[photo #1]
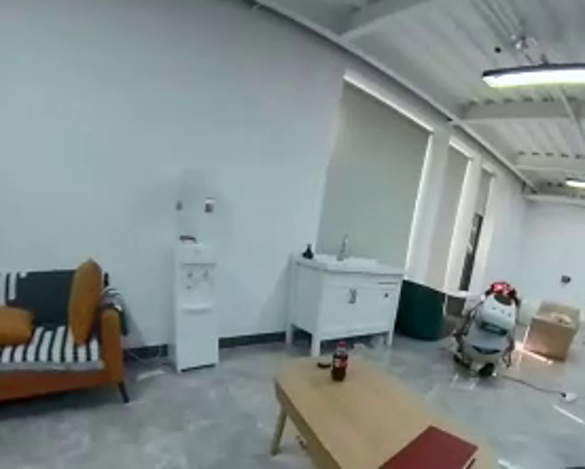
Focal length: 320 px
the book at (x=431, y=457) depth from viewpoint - 0.65 m.
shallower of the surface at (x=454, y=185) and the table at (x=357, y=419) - The table at (x=357, y=419).
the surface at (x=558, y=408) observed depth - 1.64 m.
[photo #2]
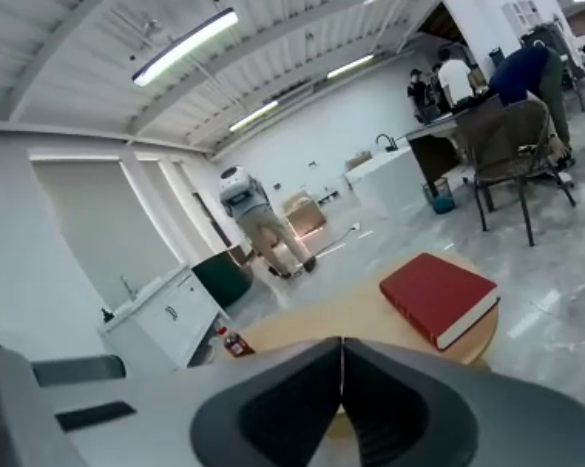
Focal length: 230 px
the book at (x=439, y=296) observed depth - 0.44 m.
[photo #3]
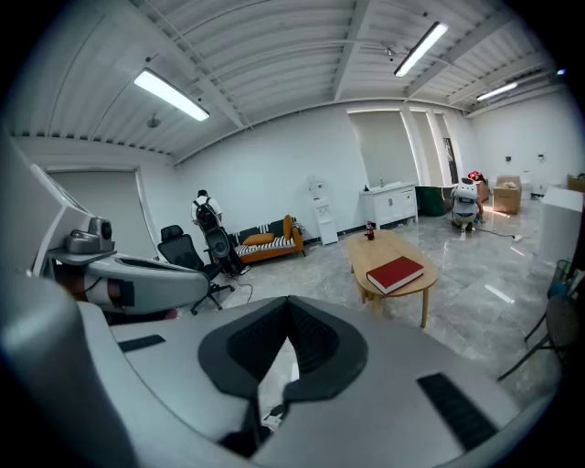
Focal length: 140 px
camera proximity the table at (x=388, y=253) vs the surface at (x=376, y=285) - The surface at (x=376, y=285).
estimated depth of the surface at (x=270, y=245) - 2.36 m.
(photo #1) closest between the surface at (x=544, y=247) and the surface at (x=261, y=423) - The surface at (x=261, y=423).
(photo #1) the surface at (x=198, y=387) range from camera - 2.00 m.
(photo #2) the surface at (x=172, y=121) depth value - 3.79 m.
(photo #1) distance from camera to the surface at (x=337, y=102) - 3.08 m.
